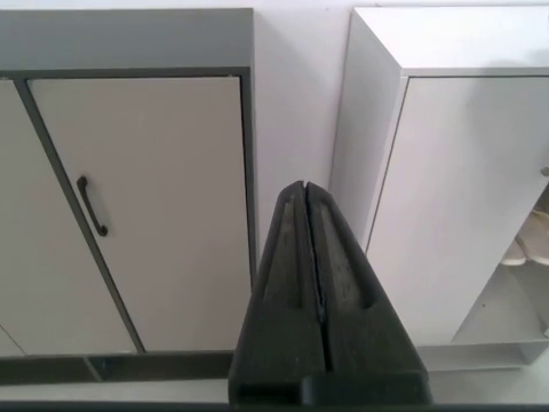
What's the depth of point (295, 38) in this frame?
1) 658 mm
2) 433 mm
1
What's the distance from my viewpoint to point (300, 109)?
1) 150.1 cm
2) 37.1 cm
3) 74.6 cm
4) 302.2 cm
3
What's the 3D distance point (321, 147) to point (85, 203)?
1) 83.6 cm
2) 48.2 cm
2
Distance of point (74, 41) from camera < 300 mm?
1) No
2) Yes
1
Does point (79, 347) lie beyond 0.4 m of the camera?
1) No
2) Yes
2
